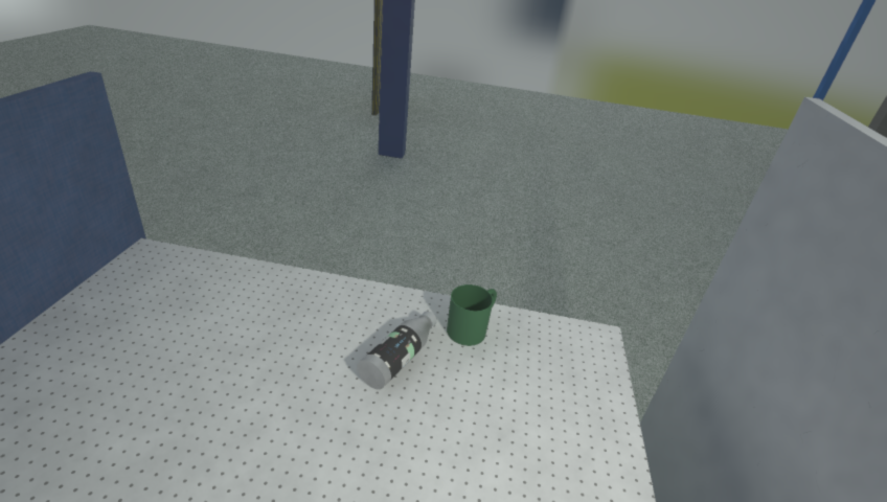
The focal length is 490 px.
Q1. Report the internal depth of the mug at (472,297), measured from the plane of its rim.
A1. approximately 7.7 centimetres

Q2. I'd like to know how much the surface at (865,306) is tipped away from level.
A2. approximately 90°

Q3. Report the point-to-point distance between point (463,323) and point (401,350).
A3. approximately 12.4 centimetres

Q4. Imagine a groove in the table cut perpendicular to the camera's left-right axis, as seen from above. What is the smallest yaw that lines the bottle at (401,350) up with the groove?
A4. approximately 28°

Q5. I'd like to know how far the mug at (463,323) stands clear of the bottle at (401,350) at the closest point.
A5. approximately 2.0 centimetres

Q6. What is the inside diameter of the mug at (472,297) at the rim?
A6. approximately 7.0 centimetres

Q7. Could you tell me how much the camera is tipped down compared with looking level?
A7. approximately 33°

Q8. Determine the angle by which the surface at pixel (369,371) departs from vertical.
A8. approximately 0°

